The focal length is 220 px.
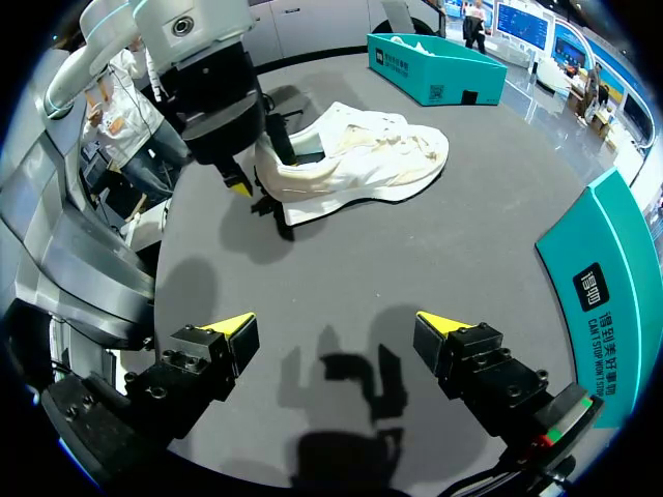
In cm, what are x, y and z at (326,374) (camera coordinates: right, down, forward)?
(-1.0, 14.7, 20.4)

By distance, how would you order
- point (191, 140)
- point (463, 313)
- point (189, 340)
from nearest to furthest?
point (189, 340), point (191, 140), point (463, 313)

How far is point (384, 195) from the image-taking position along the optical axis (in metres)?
0.292

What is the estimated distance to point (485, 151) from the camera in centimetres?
33.9

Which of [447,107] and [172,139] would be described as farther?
[172,139]

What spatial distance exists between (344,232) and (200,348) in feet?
0.786

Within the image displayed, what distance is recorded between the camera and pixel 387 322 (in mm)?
225

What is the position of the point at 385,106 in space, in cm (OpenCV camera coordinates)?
(11.8, -31.3, 44.5)

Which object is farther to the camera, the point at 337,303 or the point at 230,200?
the point at 230,200

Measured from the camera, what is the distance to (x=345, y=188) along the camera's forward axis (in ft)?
0.905

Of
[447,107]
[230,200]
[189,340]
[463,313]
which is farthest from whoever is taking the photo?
[447,107]

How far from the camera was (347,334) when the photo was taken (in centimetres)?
22.4

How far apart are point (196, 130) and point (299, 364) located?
0.810 ft

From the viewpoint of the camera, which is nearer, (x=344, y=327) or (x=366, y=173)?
(x=344, y=327)

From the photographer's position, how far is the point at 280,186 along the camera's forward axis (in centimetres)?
25.6

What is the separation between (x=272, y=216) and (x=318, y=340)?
0.187 m

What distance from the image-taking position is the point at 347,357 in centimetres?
21.1

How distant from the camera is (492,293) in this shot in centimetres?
21.8

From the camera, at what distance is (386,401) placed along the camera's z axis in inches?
7.11

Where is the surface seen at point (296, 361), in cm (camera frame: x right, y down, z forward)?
(-4.3, 13.8, 21.4)

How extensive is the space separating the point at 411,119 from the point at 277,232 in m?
0.366

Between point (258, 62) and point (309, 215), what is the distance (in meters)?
2.499

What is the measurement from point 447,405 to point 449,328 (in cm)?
18.4
